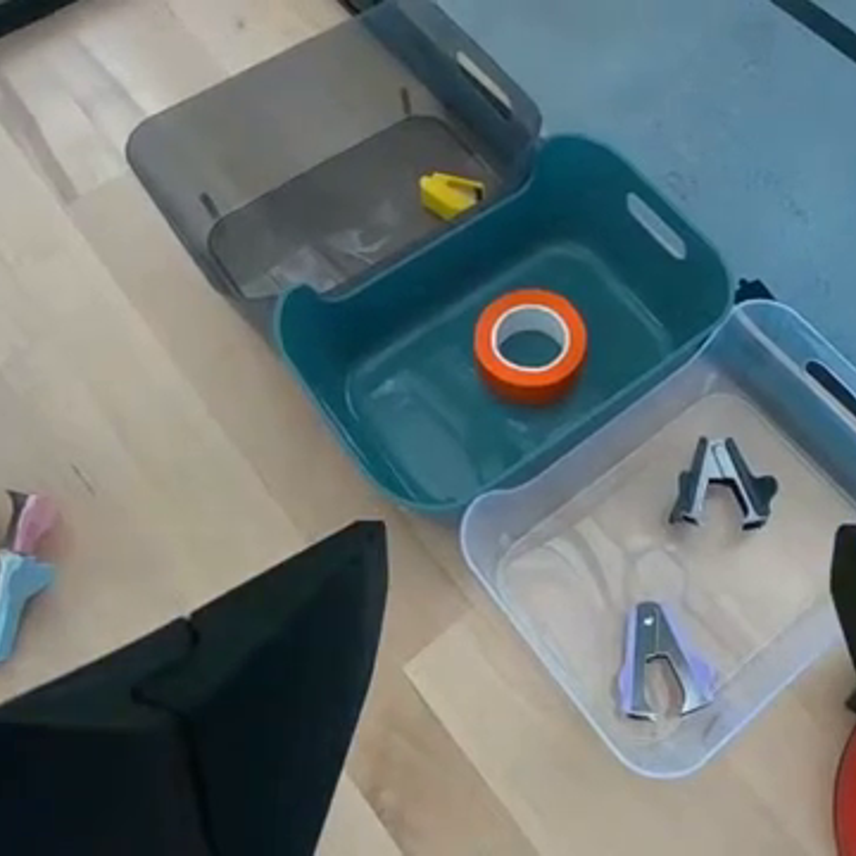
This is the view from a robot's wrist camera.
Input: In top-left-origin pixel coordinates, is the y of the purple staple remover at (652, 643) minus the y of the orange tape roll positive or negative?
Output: positive
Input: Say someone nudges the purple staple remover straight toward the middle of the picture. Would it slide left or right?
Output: left
